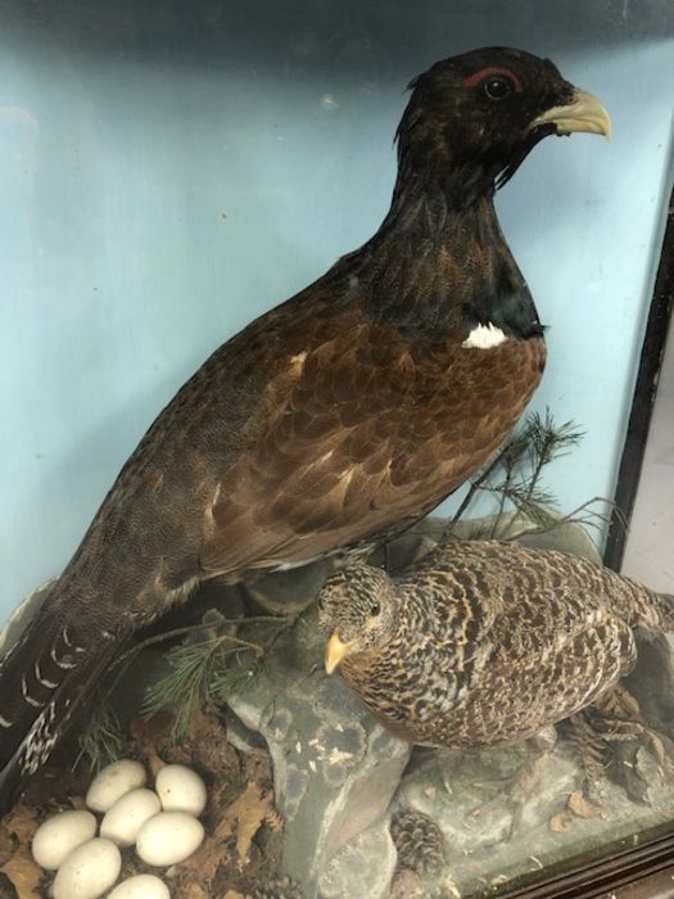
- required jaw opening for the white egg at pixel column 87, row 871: 4 centimeters.
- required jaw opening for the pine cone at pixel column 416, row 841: 4 centimeters.
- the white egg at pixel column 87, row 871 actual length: 6 centimeters.
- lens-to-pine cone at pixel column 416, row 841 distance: 79 centimeters.
